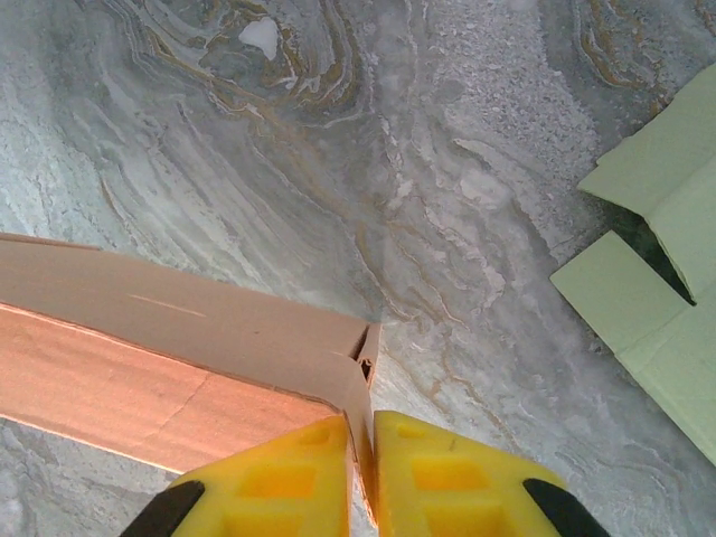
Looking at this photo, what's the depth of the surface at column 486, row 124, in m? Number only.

0.207

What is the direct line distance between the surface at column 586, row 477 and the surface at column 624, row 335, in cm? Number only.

7.0

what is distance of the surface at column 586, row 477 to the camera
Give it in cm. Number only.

20.2

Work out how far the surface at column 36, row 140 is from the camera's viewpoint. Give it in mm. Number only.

226

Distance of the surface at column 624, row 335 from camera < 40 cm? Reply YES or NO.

YES

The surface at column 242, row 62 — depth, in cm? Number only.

21.7

